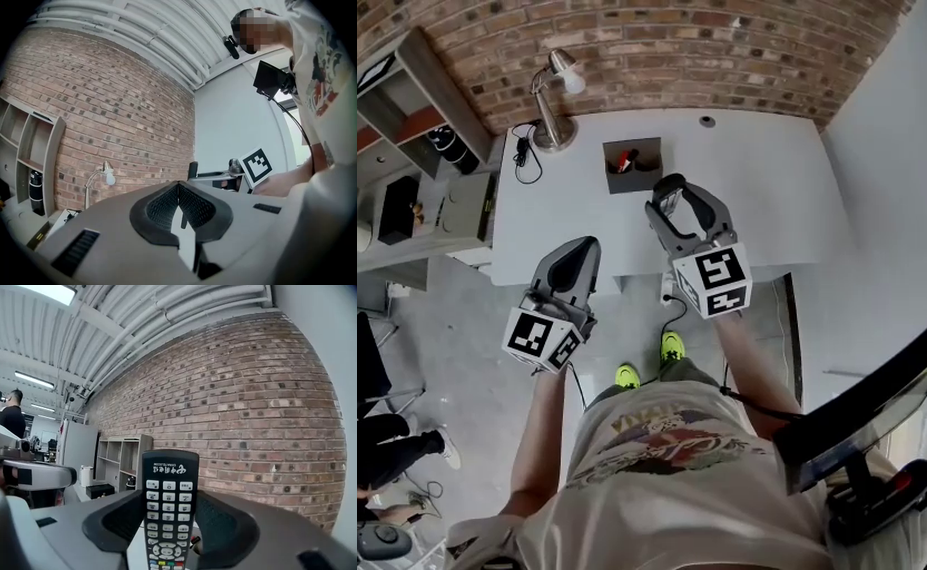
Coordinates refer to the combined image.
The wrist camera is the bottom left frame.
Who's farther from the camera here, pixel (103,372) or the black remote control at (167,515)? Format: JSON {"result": "pixel (103,372)"}
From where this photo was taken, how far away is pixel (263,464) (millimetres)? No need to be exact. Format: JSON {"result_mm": 479}
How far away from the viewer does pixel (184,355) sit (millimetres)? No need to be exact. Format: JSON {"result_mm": 978}
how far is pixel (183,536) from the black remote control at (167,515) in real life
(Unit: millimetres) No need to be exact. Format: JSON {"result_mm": 32}
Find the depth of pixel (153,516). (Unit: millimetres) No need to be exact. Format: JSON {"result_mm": 80}
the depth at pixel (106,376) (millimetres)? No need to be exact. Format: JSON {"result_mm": 1708}
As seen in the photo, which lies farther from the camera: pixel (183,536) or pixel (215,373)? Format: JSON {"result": "pixel (215,373)"}
